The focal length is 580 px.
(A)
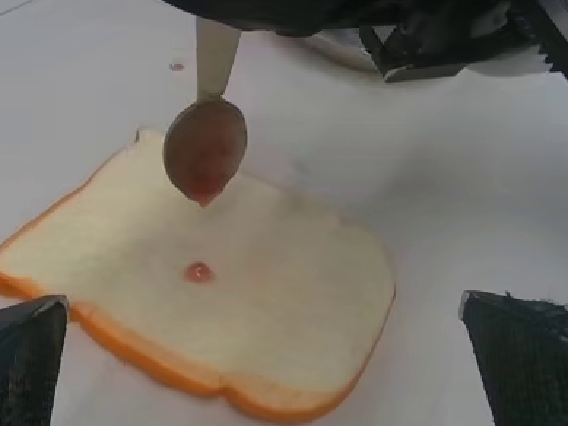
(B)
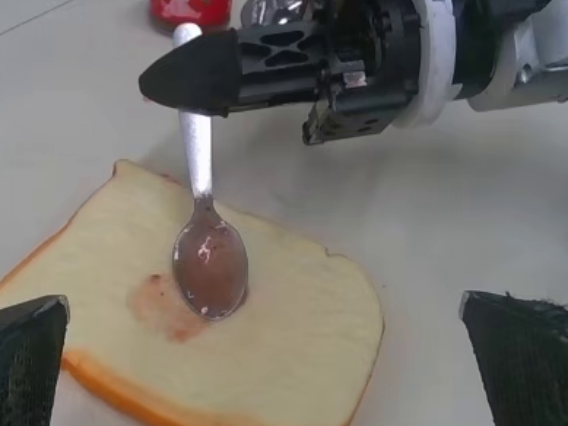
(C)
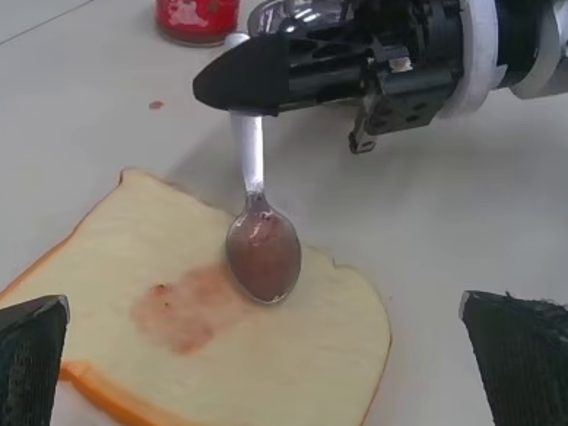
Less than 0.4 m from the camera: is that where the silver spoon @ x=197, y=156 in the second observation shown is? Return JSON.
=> {"value": true}
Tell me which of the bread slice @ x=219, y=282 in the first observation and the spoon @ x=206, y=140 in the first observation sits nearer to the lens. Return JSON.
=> {"value": "spoon"}
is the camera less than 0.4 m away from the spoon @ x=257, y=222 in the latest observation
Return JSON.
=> {"value": true}
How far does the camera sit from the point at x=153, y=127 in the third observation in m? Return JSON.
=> {"value_m": 0.33}
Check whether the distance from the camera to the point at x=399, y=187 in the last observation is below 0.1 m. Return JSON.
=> {"value": false}
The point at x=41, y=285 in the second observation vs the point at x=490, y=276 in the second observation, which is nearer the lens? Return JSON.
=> {"value": "point at x=41, y=285 in the second observation"}
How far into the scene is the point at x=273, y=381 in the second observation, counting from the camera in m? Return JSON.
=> {"value_m": 0.20}
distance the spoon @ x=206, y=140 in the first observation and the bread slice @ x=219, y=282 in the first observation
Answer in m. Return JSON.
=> {"value_m": 0.06}
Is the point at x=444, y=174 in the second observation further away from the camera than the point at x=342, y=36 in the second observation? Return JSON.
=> {"value": true}
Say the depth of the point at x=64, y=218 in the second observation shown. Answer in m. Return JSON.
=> {"value_m": 0.26}
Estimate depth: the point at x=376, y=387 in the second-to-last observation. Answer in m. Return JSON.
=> {"value_m": 0.22}
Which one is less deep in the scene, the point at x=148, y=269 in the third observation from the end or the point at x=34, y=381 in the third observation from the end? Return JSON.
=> {"value": "point at x=34, y=381 in the third observation from the end"}
